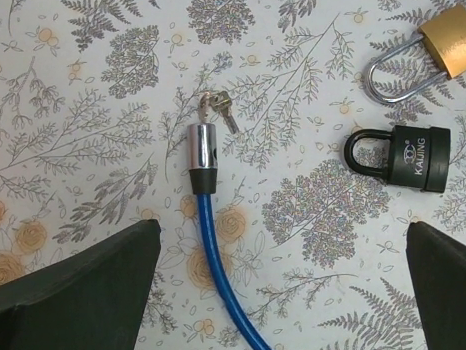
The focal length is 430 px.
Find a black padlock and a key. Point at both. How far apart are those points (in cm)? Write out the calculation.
Black padlock: pixel (420, 146), depth ≈ 36.5 cm
Key: pixel (220, 99), depth ≈ 39.2 cm
Difference across the image ≈ 18.0 cm
Depth difference = 39.2 - 36.5 = 2.7 cm
Total distance = √(difference across the image² + depth difference²) = √(18.0² + 2.7²) = 18.2 cm
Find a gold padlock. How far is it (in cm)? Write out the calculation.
Pixel: (450, 36)
Opposite edges: (412, 38), (437, 82)
Span in pixels = √((437 - 412)² + (82 - 38)²) = 51 px
Physical span ≈ 4.8 cm
Distance = focal length · physical span / span in pixels = 430 · 4.8 / 51 = 40.5 cm
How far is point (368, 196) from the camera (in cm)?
38.7
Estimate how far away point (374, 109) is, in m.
0.395
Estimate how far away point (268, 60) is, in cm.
39.7
